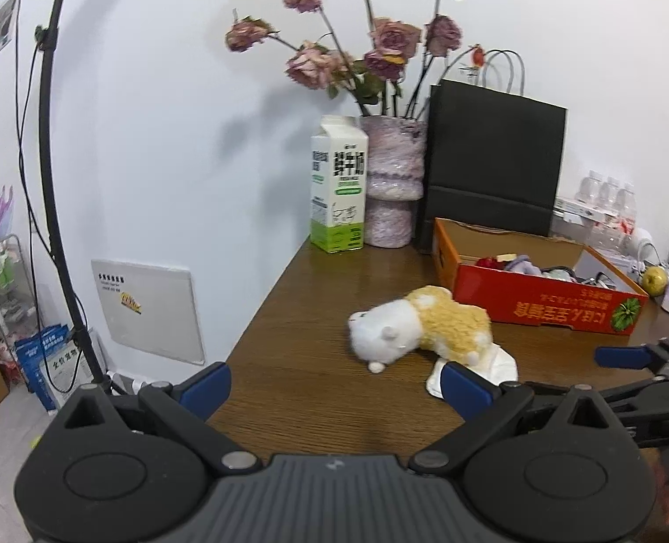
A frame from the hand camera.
Please report the distance between the lens and point x=578, y=418. Answer in cm. ~7.3 centimetres
What distance is point x=250, y=361 from the camera at? Answer in cm. ~29.7 centimetres
Next, the distance between point x=250, y=361 and point x=155, y=159. Answer in cm. ~67.8 centimetres
Estimate depth: point x=496, y=108. Answer in cm. ~47.7 centimetres
Please report the distance between the lens and point x=182, y=416. Answer in cm. ~7.2 centimetres
Please estimate how far point x=500, y=208 lies from point x=578, y=418. Answer in cm. ~54.2 centimetres
Range to point x=155, y=159? Answer in cm. ~71.7 centimetres
Find the real distance, not the image one, between point x=182, y=416 and point x=496, y=108. Answer in cm. ~61.3 centimetres
